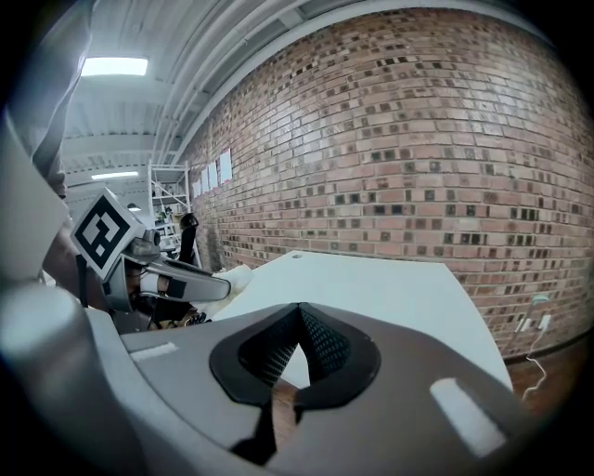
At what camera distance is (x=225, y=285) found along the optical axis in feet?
0.527

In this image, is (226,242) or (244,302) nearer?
(244,302)

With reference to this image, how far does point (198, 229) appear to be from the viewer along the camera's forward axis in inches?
73.78

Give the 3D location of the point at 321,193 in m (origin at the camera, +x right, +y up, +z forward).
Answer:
(0.116, 0.216, 0.714)

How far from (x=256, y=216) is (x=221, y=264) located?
3.201 feet

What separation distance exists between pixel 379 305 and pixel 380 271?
0.203 m

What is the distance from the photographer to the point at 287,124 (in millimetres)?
740

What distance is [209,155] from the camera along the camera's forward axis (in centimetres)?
136.0

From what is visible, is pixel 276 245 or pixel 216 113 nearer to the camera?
pixel 276 245

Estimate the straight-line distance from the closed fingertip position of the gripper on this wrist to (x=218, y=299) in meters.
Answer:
0.108

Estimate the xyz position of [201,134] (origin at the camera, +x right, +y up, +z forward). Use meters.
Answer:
(-1.341, 1.383, 1.447)

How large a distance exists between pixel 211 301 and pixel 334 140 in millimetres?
780

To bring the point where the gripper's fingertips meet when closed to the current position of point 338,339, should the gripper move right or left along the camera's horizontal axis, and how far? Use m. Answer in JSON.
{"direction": "right", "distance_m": 0.028}

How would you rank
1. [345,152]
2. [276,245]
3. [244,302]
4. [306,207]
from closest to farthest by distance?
[244,302], [345,152], [306,207], [276,245]

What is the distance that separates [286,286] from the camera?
0.457 m

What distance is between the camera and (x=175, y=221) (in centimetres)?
173.5

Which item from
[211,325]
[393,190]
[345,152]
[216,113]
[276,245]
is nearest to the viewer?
[211,325]

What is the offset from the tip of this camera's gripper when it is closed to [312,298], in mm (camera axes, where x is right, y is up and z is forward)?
(44, -130, 273)

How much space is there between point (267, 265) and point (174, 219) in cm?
208.4

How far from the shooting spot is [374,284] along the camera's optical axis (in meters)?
0.407

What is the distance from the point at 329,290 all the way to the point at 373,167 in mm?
546

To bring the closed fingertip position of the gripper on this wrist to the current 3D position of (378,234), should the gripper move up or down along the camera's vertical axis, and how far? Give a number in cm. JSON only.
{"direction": "up", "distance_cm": 5.4}

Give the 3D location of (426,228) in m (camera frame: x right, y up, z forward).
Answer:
(0.535, 0.028, 0.471)

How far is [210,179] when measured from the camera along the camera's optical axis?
4.603ft

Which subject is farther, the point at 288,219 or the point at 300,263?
the point at 288,219

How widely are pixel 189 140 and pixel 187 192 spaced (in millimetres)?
950

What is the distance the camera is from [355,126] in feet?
1.782
